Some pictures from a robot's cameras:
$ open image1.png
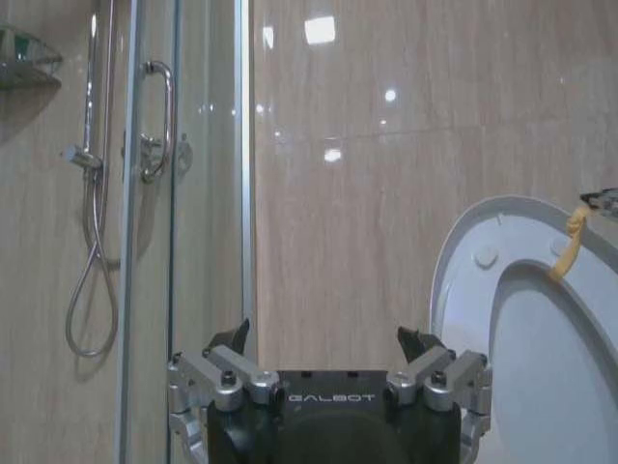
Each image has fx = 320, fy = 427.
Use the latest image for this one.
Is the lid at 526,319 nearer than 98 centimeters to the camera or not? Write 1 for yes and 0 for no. 1
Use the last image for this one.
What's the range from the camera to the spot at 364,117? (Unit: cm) 91.8
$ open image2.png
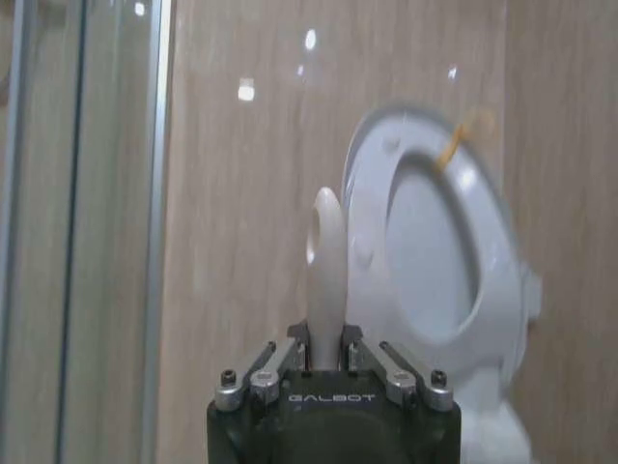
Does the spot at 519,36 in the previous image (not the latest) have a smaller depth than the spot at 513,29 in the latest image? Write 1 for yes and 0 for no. 1
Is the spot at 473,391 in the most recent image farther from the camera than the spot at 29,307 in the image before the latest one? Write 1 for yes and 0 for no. 0
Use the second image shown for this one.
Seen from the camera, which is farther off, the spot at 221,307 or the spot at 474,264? spot at 221,307
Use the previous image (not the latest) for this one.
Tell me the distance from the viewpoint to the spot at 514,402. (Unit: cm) 53.3
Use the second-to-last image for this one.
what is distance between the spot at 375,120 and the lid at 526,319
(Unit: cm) 54.6
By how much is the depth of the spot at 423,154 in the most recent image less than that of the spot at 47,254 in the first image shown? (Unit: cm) 21.6
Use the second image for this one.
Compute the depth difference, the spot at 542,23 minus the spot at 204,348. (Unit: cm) 12.8
